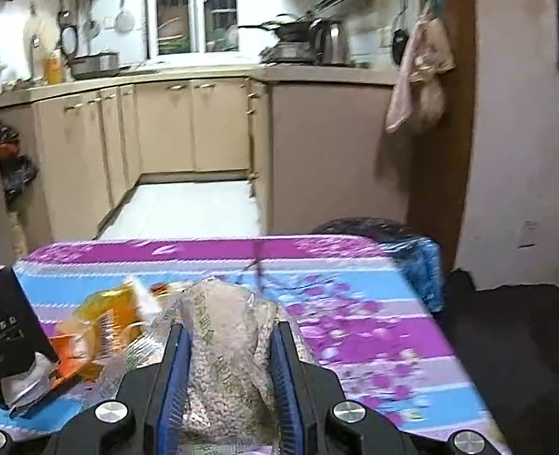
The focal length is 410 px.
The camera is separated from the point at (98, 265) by 56 cm.
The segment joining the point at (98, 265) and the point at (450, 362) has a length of 49 cm.
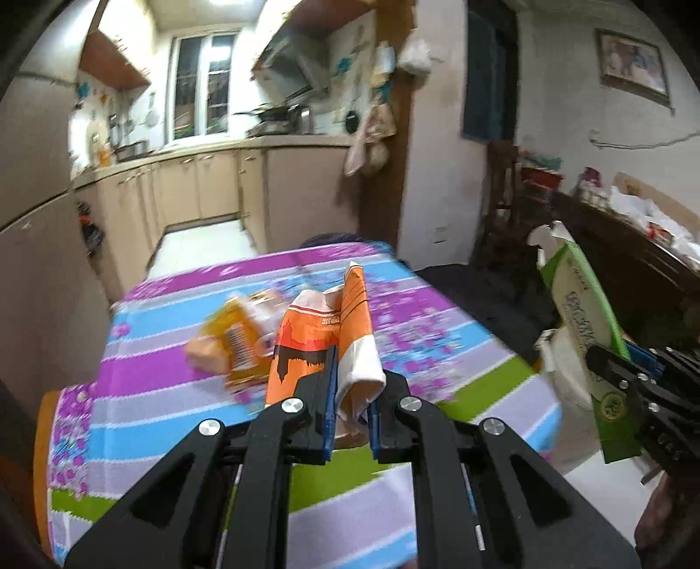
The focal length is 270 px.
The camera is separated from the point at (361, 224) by 147 cm.
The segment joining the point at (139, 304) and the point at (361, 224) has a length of 123 cm.
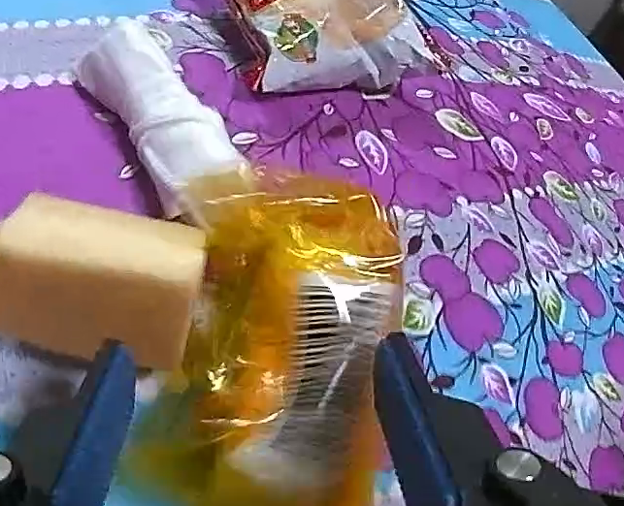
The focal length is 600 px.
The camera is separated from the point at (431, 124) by 27 cm.
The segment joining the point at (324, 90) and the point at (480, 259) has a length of 10 cm.
